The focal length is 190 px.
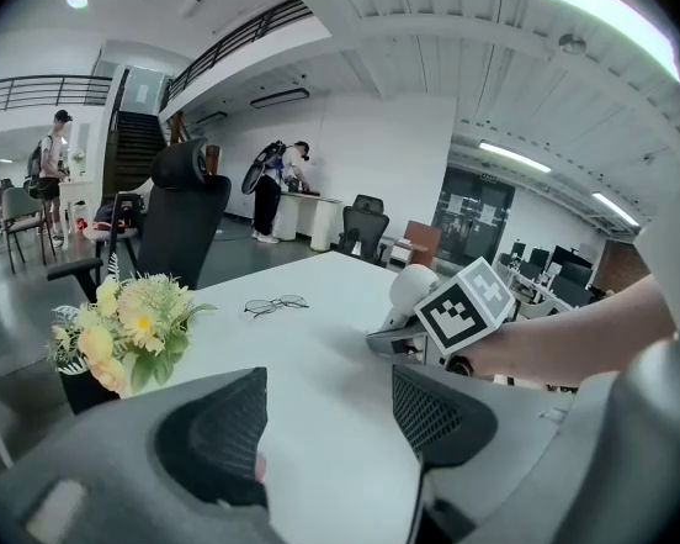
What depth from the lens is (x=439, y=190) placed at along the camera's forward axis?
220.6cm

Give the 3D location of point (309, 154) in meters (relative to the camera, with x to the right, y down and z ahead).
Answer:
(-0.473, -1.934, 2.764)

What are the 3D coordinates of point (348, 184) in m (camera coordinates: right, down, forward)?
(0.130, -1.315, 2.663)

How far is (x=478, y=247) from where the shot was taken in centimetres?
424.7

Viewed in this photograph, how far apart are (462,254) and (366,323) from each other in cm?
520.7

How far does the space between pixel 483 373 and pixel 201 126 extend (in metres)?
6.178

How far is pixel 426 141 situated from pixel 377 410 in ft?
9.548

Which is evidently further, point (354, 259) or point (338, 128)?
point (338, 128)

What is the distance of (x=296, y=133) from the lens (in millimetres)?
2756

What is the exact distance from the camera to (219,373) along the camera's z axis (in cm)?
18.0

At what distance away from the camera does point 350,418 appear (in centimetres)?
17.3

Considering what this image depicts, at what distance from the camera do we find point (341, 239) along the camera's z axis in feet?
7.661

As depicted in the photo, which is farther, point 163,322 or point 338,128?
point 338,128

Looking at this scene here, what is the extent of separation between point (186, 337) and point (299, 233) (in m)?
3.191

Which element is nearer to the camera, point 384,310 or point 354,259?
point 384,310

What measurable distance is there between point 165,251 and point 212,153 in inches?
99.23

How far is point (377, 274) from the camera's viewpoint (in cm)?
67.5

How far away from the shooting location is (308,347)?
0.264 meters

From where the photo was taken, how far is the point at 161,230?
51.9 cm

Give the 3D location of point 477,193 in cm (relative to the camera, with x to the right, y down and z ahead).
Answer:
(344.2, -197.6, 394.0)

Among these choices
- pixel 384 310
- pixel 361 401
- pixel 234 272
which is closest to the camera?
pixel 361 401

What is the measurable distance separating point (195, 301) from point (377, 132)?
9.775 ft

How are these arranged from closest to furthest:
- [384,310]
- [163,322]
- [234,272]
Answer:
[163,322] → [384,310] → [234,272]
